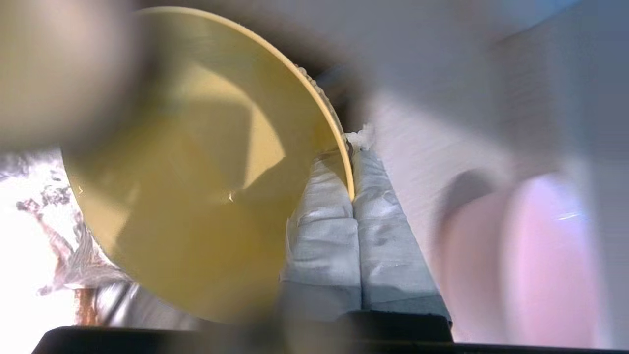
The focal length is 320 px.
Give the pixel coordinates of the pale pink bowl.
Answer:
(540, 261)

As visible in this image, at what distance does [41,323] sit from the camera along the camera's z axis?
24.7 centimetres
